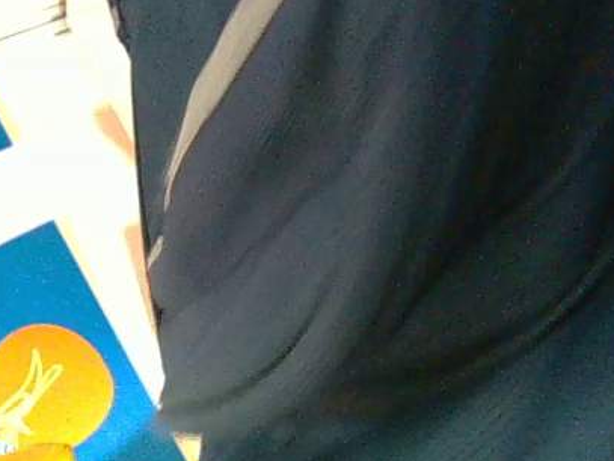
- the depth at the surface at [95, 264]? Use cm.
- Close to 74.7 cm.
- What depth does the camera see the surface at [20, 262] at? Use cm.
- Maybe 71.2 cm.
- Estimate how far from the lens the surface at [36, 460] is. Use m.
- Approximately 0.078 m.
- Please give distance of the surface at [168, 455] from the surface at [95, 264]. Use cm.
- Best guess: 26.8 cm.
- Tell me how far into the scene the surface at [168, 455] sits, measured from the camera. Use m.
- It's roughly 0.743 m from the lens.
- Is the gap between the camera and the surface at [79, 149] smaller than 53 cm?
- no
